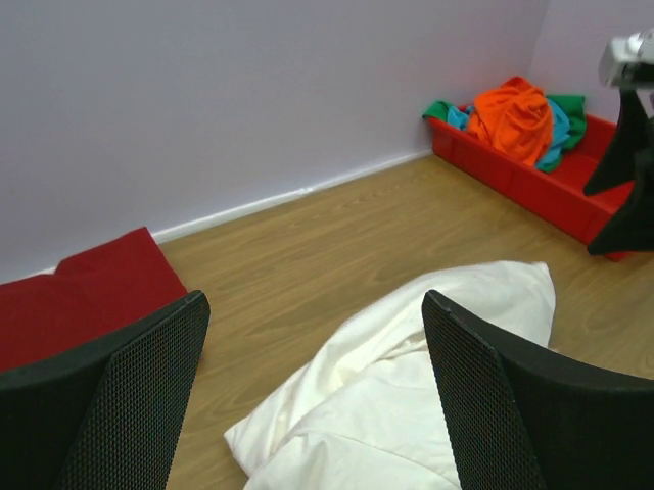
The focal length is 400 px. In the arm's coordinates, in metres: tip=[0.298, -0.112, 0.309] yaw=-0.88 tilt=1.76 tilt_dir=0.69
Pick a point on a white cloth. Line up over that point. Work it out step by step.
White cloth: at (355, 421)
Going straight down, the gripper lands: below the picture
Error right in the picture ~ 0.025 m
Error up in the picture ~ 0.071 m
Picture right, in the arm's axes = (cos(yaw), sin(yaw)) = (cos(-0.88), sin(-0.88)) = (0.637, -0.771)
Picture up, in the arm's axes = (-sin(yaw), cos(yaw)) = (0.771, 0.637)
Move = error right * picture right + error up * picture up = 0.025 * (0.637, -0.771) + 0.071 * (0.771, 0.637) = (0.071, 0.026) m
Goal = tip + move = (0.298, -0.112) + (0.071, 0.026) = (0.369, -0.086) m
Length of the move = sqrt(0.071**2 + 0.026**2) = 0.076 m
Already lined up (within 0.02 m)? 0.076 >= 0.02, so no
